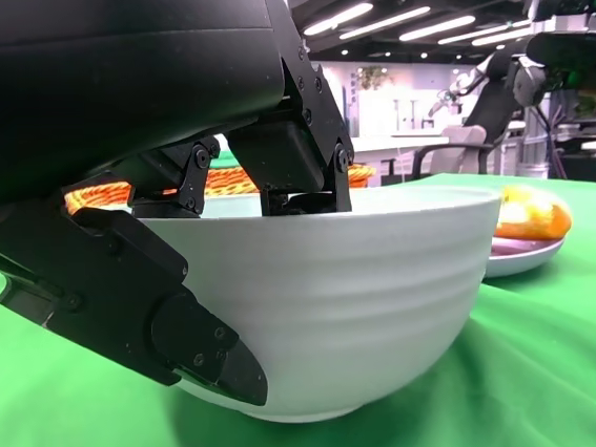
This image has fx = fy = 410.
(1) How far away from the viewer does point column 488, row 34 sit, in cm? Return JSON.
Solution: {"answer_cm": 532.5}
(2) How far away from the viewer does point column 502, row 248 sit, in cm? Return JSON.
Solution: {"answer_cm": 35.2}
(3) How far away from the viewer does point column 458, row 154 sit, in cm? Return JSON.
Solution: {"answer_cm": 193.0}
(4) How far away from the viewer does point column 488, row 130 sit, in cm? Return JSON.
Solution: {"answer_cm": 199.5}
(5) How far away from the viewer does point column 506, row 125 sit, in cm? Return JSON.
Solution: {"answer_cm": 200.9}
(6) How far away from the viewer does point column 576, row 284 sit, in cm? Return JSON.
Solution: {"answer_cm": 32.6}
